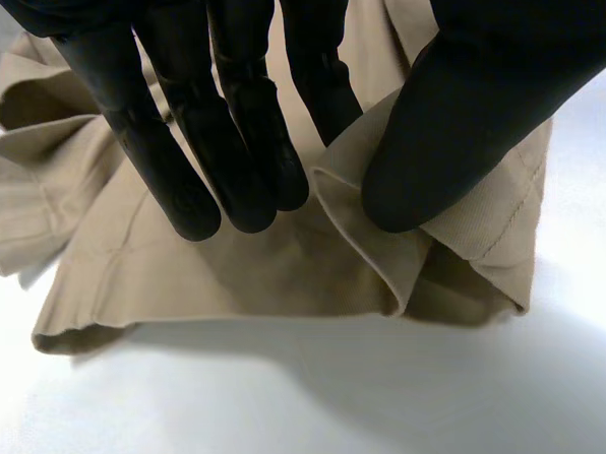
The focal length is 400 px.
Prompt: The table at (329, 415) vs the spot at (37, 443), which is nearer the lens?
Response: The table at (329, 415).

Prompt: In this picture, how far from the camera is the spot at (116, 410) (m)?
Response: 0.174m.

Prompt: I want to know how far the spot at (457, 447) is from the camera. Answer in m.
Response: 0.126m.

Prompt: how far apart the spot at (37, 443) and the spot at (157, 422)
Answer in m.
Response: 0.065m.

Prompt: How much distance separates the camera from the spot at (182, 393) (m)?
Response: 0.167m.

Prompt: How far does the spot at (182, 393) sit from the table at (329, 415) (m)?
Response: 0.066m.

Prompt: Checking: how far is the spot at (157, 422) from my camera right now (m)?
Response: 0.164m.

